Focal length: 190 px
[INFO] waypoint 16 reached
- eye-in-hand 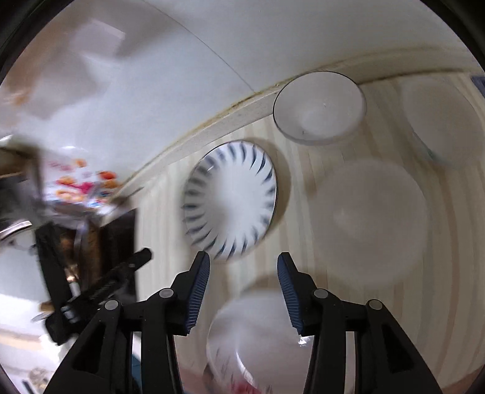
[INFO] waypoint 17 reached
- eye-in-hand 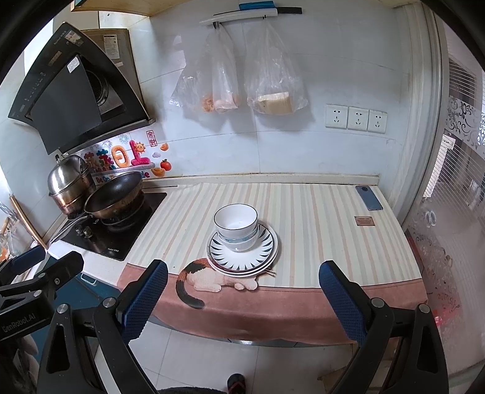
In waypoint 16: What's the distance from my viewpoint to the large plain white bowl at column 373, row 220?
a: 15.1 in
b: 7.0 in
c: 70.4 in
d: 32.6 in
b: 7.0 in
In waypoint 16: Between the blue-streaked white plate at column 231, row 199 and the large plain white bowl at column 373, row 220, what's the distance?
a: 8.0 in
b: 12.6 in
a: 8.0 in
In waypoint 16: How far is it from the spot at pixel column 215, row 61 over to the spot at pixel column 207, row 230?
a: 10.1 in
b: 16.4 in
a: 10.1 in
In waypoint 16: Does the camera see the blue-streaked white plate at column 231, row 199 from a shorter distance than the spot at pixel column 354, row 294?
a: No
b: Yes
a: No
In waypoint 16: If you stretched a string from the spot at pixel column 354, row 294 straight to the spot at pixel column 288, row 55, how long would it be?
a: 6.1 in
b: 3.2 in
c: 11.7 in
c: 11.7 in
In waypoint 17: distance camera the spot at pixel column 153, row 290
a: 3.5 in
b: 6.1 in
a: 3.5 in
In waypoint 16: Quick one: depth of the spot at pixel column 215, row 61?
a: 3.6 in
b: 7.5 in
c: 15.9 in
b: 7.5 in
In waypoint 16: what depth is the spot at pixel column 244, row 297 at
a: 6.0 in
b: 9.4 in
b: 9.4 in
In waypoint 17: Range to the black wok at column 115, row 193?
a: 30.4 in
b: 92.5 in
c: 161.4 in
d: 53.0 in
a: 30.4 in
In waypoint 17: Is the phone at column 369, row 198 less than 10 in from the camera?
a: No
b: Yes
a: No
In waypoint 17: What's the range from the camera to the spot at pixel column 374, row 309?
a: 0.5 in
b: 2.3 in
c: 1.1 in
b: 2.3 in
